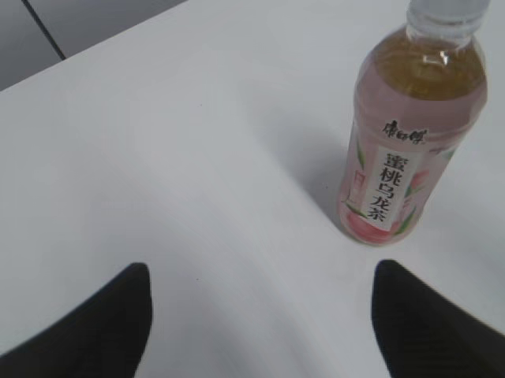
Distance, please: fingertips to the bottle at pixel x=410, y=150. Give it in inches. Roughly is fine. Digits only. 5
